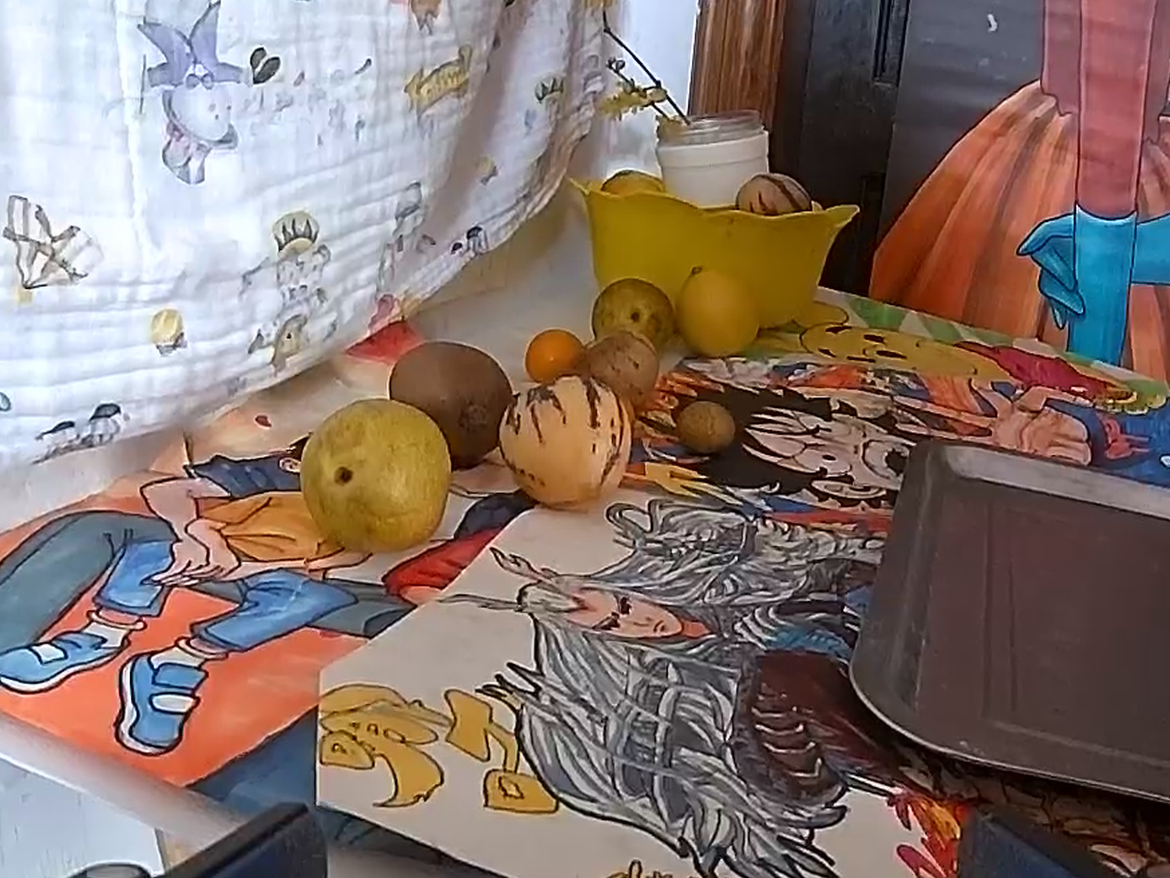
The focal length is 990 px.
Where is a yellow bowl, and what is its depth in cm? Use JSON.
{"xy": [651, 238], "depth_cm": 65.6}
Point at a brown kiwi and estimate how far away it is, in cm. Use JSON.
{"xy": [443, 378], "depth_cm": 41.0}
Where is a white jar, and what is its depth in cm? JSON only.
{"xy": [711, 154], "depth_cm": 64.5}
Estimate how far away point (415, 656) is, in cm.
27.1
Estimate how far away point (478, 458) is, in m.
0.424
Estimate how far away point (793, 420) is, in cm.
53.7
